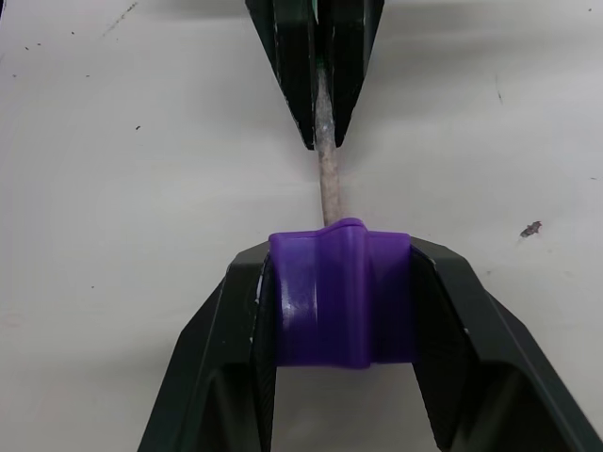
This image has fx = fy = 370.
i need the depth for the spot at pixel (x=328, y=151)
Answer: 10.2 centimeters.
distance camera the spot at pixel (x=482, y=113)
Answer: 12.3 centimeters.
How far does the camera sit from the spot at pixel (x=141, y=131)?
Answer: 12.4 centimeters.
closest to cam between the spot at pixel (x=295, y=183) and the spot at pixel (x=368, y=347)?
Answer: The spot at pixel (x=368, y=347).
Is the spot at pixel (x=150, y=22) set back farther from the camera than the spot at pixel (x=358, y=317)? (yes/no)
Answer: Yes.
